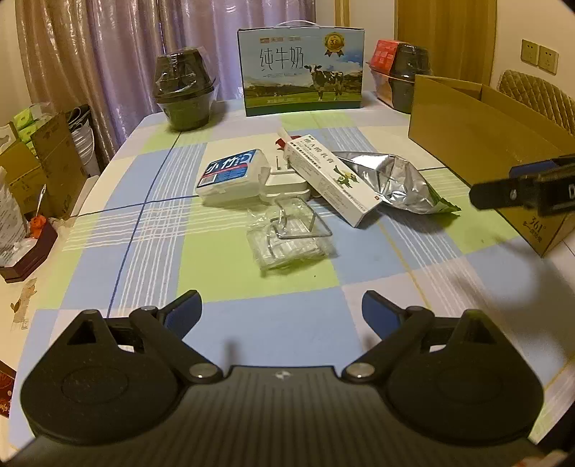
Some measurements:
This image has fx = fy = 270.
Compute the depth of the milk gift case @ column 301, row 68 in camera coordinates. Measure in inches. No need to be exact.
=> 19in
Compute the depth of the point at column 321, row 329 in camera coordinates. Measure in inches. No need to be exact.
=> 8in
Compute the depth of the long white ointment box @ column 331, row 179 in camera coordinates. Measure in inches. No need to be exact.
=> 11in
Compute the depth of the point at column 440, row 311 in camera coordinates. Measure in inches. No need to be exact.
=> 8in
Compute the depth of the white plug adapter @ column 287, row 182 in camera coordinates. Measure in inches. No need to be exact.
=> 12in
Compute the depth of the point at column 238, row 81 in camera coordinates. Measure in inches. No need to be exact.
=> 52in
